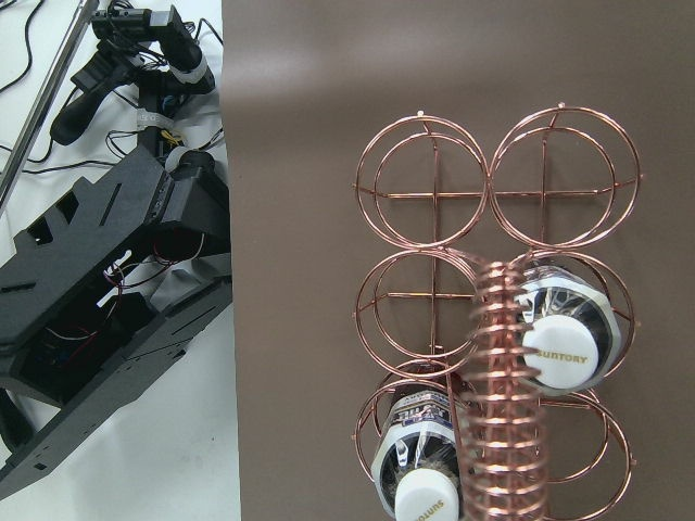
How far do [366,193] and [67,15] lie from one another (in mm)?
504

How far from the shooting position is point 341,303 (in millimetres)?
468

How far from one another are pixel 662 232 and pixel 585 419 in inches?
6.49

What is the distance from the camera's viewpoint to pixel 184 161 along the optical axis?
577mm

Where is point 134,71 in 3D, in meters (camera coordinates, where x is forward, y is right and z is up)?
(0.569, -0.241, 0.217)

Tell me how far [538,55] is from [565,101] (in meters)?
0.044

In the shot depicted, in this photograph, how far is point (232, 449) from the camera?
0.615 metres

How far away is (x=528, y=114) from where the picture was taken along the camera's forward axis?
1.381 feet

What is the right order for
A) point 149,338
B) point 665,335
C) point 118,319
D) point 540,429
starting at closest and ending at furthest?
point 540,429, point 665,335, point 149,338, point 118,319

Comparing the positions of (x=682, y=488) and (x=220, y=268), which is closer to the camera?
(x=682, y=488)

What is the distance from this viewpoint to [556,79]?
0.414 meters

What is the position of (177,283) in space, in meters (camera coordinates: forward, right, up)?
(0.604, -0.204, -0.024)

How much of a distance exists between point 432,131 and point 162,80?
0.332 meters

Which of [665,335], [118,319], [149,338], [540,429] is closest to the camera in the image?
[540,429]

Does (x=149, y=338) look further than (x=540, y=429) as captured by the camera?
Yes

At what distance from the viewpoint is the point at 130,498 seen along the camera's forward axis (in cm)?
65.5

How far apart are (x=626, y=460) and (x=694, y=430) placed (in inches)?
2.27

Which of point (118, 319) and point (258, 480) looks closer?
point (258, 480)

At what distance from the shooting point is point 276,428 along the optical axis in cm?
49.1

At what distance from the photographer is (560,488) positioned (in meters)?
0.429

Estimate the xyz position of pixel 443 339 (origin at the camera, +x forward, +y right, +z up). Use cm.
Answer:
(44.7, 8.5, -6.7)

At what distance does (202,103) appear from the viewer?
23.87 inches

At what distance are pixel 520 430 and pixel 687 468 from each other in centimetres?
25.9
